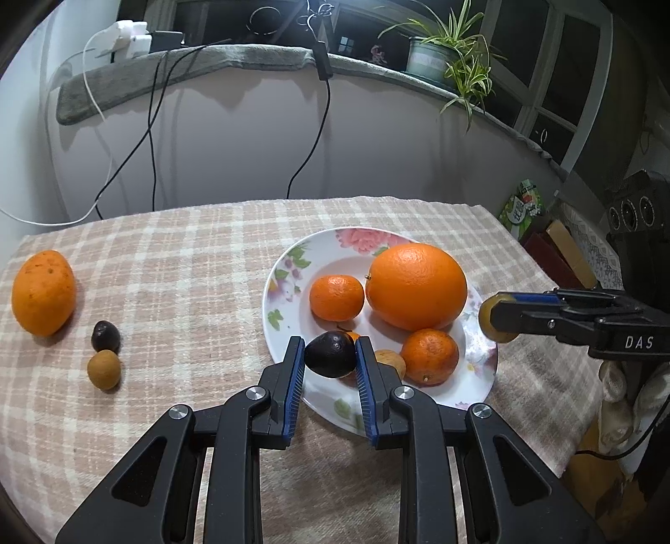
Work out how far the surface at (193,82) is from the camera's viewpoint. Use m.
0.254

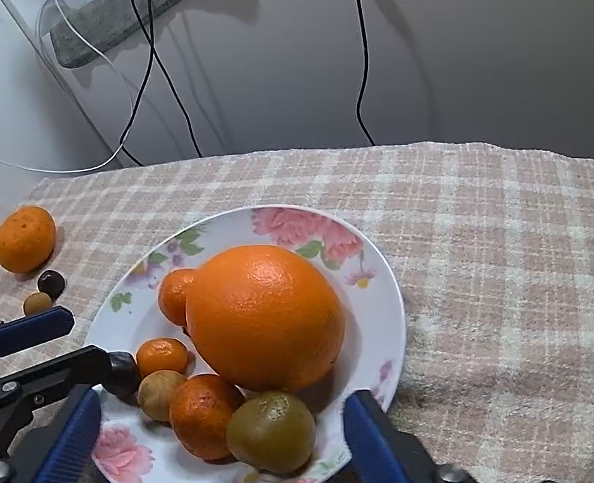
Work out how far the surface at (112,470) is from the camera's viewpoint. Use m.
0.141

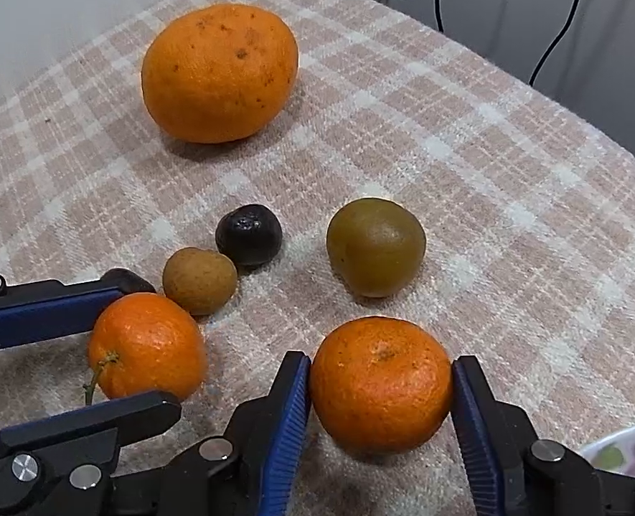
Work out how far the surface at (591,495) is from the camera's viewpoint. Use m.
0.058

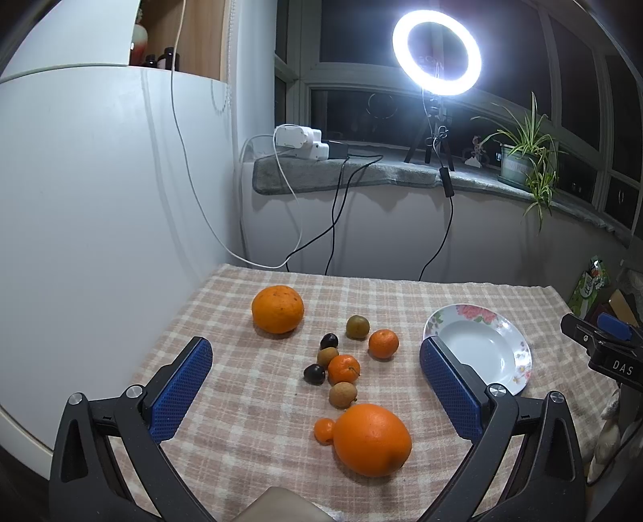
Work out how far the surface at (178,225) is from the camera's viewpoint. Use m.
0.357

